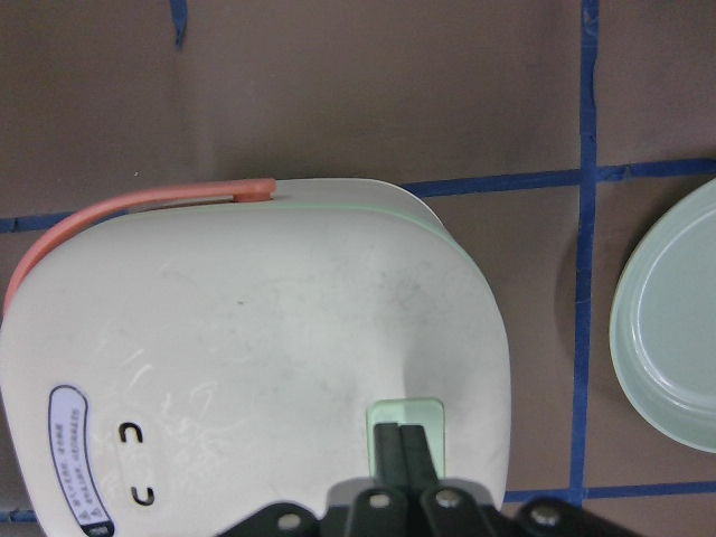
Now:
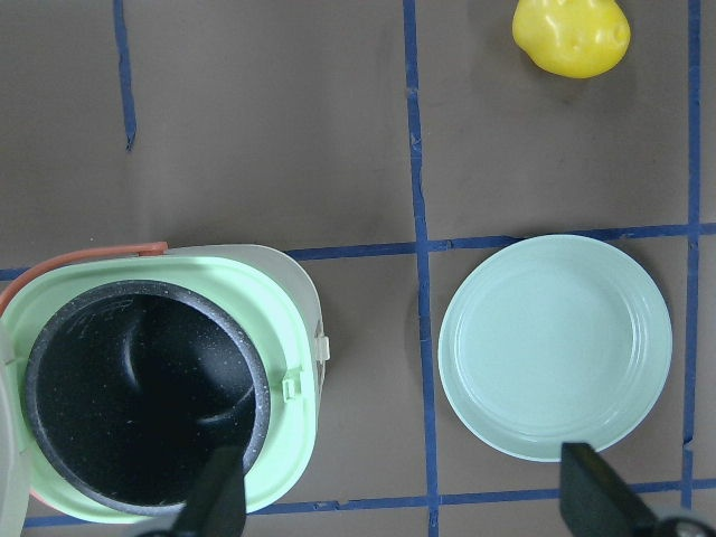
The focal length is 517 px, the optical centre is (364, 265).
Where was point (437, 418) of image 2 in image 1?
[591, 397]
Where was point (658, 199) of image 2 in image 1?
out of view
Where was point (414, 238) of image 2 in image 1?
[578, 165]
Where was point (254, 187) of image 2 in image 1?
[356, 95]
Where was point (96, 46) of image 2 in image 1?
out of view
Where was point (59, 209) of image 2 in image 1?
[91, 134]
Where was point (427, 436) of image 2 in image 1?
[576, 420]
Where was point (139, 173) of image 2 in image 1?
[195, 80]
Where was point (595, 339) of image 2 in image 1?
out of view
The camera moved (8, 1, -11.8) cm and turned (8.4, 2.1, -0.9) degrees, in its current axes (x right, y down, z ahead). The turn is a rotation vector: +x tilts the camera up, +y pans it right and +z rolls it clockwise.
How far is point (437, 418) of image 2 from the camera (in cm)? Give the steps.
Match in image 1: (591, 397)
Lens distortion: small
Without the rotation = (591, 397) rotated by (-8.4, -2.1, 0.9) degrees = (577, 482)
Parallax in x = 577 - 437 = 140 px
Pixels from centre = 577 - 364 = 213 px
Depth = (focal length * move right - pixels from centre * move ahead) / parallax = (517 * 8 - 213 * (-11.8)) / 140 = (4136 - (-2513.4)) / 140 = 6649.4 / 140 = 47.5 cm
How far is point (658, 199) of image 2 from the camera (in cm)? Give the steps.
Match in image 1: out of view, so can't triangulate
Depth by eye ≈ 45.0 cm
